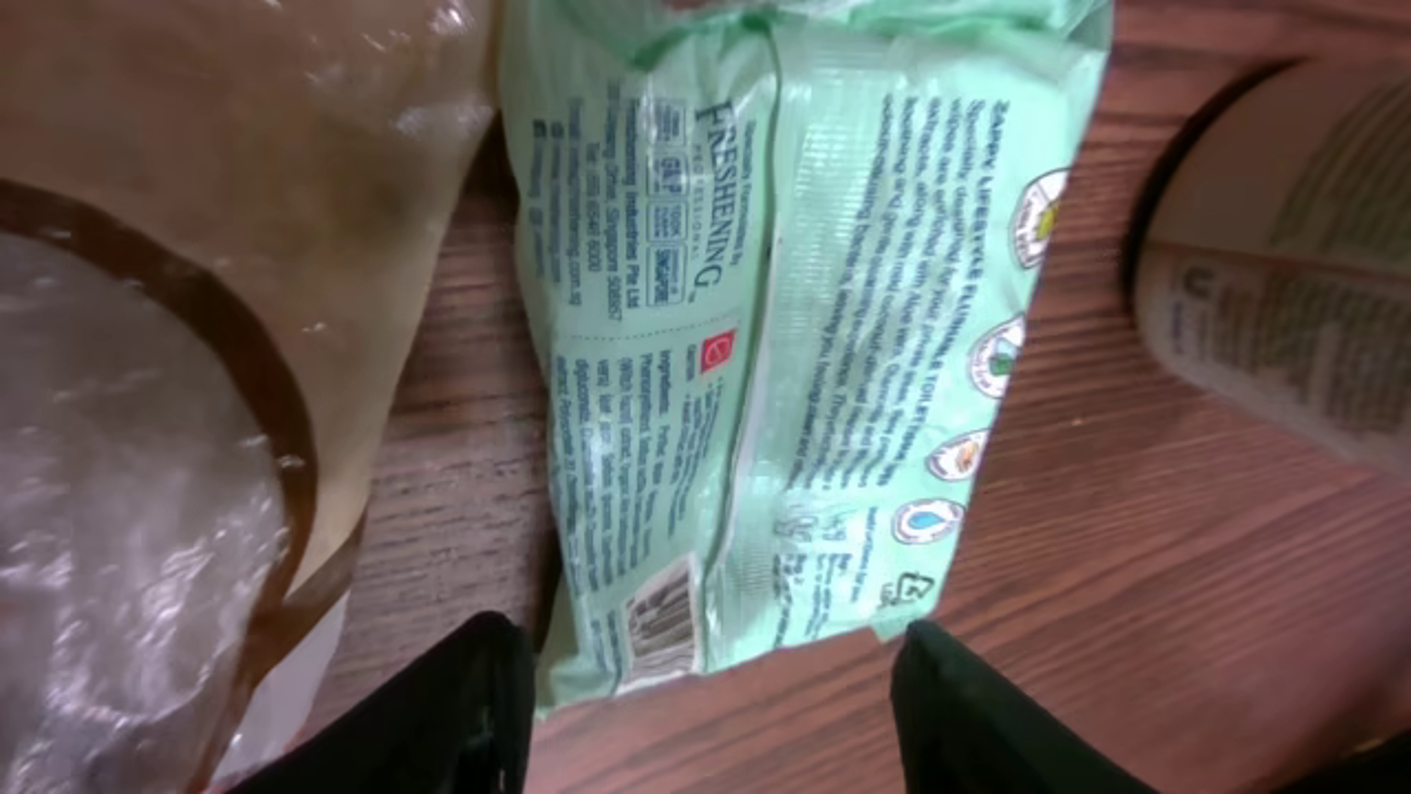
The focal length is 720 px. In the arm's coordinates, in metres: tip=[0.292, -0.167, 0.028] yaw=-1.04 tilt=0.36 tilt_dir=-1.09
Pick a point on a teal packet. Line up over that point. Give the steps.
Teal packet: pixel (790, 157)
Spot straight below the gripper: (658, 559)
Offset right in the image ≈ 0.012 m
Offset up in the image ≈ 0.062 m
Image right, in the arm's axes = (cos(yaw), sin(yaw)) = (cos(-1.04), sin(-1.04)) = (0.506, -0.862)
Image up, in the arm's axes = (-sin(yaw), cos(yaw)) = (0.862, 0.506)
Move = offset right * image right + offset up * image up = 0.012 * (0.506, -0.862) + 0.062 * (0.862, 0.506) = (0.060, 0.021) m
New position = tip + move = (0.292, -0.167) + (0.060, 0.021) = (0.352, -0.146) m
Length of the move = sqrt(0.060^2 + 0.021^2) = 0.064 m
Lined up already (within 0.02 m)? 0.064 >= 0.02, so no
